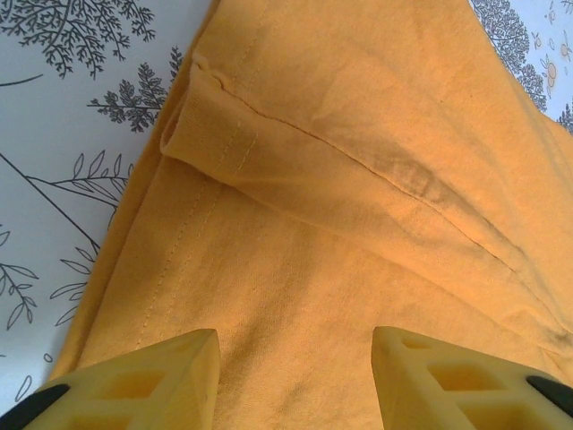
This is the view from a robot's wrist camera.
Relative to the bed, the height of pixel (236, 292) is 0.000 meters.
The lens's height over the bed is 0.120 meters.
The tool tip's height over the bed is 0.041 meters.
